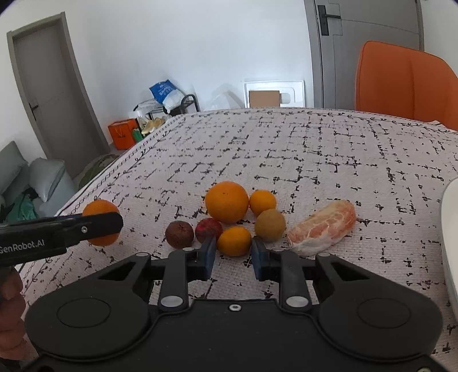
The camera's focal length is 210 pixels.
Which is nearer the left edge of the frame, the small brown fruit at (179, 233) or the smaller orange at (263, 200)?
The small brown fruit.

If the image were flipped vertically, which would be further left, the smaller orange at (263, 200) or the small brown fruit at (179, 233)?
The small brown fruit.

